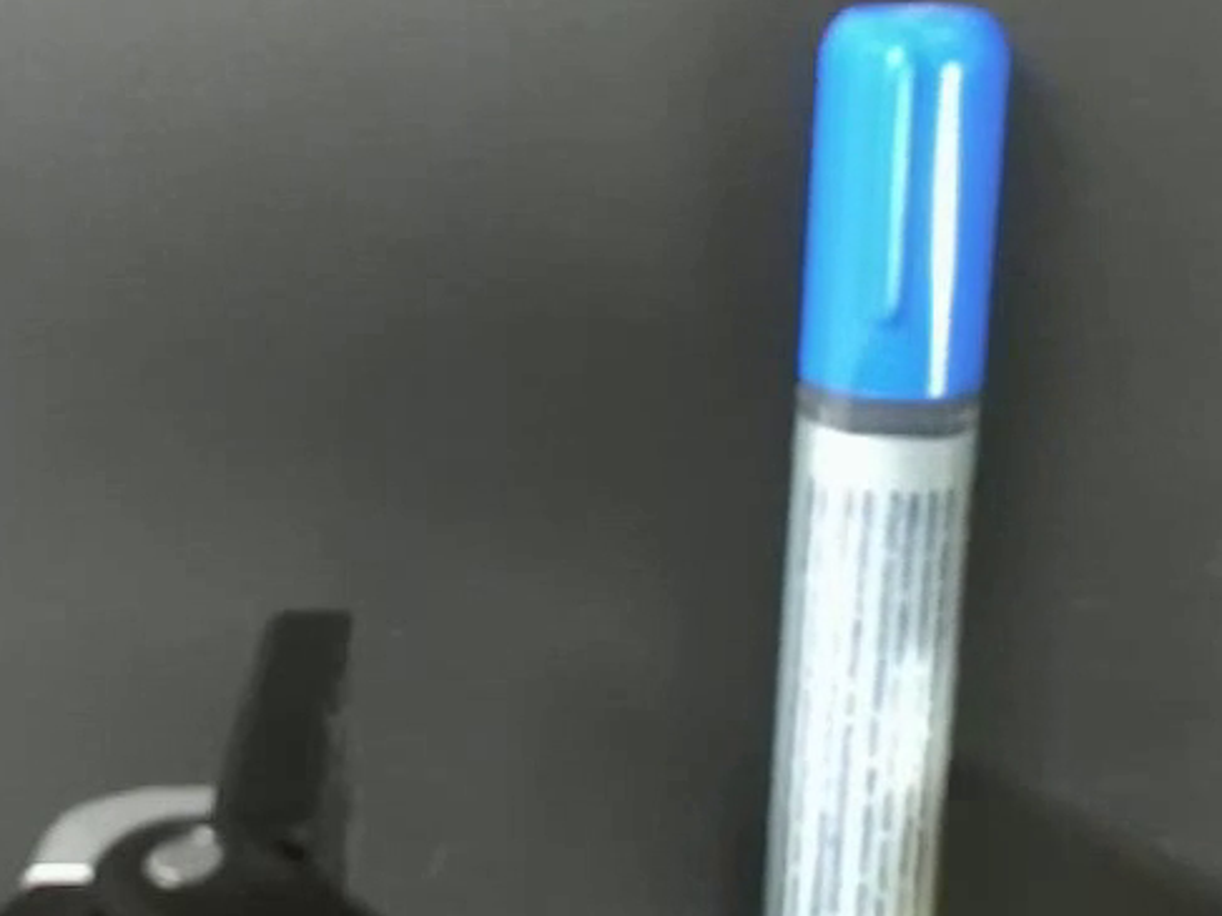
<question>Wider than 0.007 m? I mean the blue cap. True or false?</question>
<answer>true</answer>
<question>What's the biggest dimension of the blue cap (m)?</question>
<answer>Estimated 0.037 m.</answer>
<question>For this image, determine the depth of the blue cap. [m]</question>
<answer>Roughly 0.171 m.</answer>
